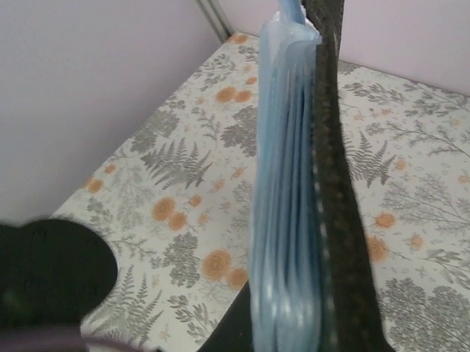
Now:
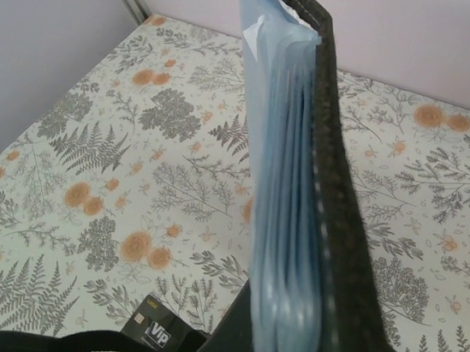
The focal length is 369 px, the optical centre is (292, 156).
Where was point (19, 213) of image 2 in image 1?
[113, 224]
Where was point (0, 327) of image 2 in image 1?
[95, 331]
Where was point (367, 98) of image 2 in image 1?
[461, 116]
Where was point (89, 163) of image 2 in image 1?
[174, 178]
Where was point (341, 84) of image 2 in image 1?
[429, 100]
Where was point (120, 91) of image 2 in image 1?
[204, 108]
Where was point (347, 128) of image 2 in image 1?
[437, 149]
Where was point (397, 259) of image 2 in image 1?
out of view
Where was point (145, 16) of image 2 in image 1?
[228, 34]
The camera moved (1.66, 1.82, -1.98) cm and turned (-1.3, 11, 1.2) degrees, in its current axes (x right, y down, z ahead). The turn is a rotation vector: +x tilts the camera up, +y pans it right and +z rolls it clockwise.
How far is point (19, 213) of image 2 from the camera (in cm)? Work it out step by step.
Same point in image 1: (113, 224)
Lens distortion: small
Without the rotation = (113, 224) rotated by (1.3, -11, -1.2) degrees = (18, 228)
Disparity in y = 228 - 213 = 15 px
Pixels from centre = 228 - 156 = 72 px
Depth = (focal length * move down - pixels from centre * move ahead) / disparity = (369 * 1.82 - 72 * (-1.98)) / 15 = (671.58 - (-142.56)) / 15 = 814.14 / 15 = 54.3 cm
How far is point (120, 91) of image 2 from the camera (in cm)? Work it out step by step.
Same point in image 1: (204, 108)
Lens distortion: small
Without the rotation = (204, 108) rotated by (1.3, -11, -1.2) degrees = (123, 99)
Disparity in y = 99 - 91 = 8 px, too small to triangulate
Depth by eye ≈ 65.6 cm
